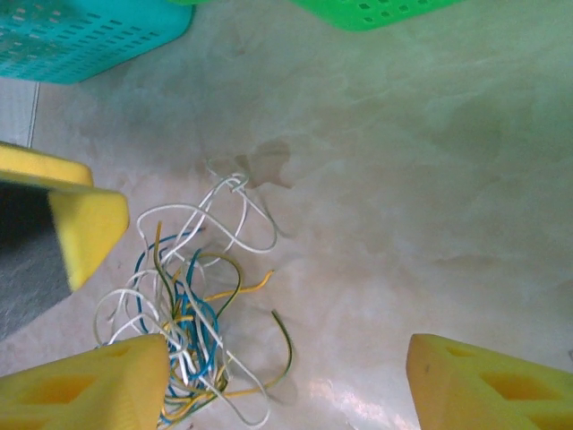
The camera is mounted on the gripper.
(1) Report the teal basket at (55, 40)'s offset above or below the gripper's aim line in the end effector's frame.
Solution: Up by 7.8 centimeters.
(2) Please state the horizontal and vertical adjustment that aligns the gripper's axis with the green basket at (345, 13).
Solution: Right by 2.4 centimeters, up by 8.6 centimeters.
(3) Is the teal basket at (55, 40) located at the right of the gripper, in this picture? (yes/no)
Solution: No.
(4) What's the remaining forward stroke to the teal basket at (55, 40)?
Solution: 19.4 centimeters.
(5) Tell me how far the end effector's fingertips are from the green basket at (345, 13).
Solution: 13.1 centimeters.
